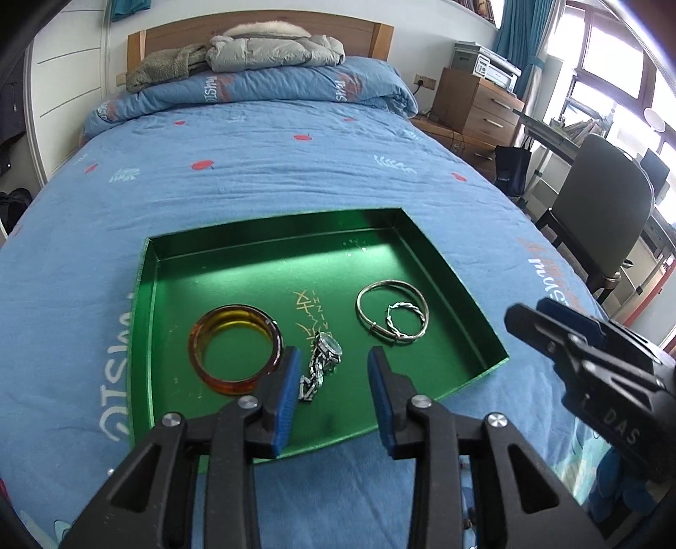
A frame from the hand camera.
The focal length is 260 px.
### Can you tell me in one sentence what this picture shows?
A gripper's black and blue jaws reach toward a green tray of jewellery lying on a bed with blue bedding.

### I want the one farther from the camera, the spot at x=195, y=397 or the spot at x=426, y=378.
the spot at x=426, y=378

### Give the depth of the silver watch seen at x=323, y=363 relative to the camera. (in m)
0.187 meters

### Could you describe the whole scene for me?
This is a bedroom with a wooden-headboard bed covered in blue patterned bedding, and a shiny green tray of jewellery sits on top of it. Behind the bed are a wooden drawer unit with a machine on top, a desk with a grey chair, and bright windows with teal curtains. Black gripper parts with blue tips reach in from the bottom of the view.

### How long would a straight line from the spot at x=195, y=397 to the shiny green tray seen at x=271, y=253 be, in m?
0.160 meters

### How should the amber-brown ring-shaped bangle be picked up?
Gently, by its rim, without squeezing hard.

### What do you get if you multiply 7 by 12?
84

